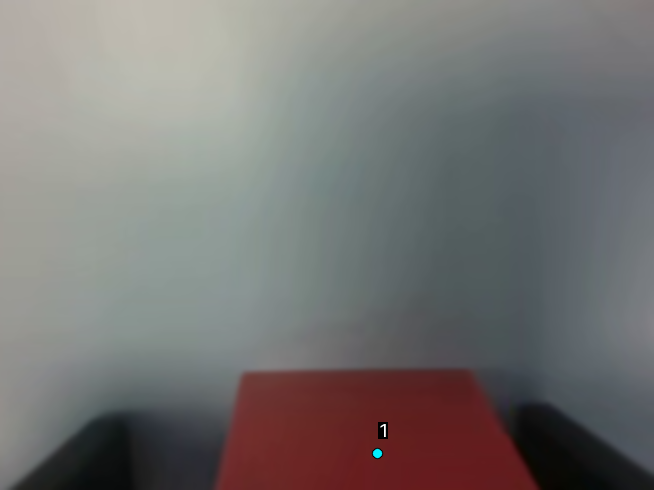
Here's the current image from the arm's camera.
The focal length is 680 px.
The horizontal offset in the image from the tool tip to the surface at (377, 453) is 0.7 cm right.
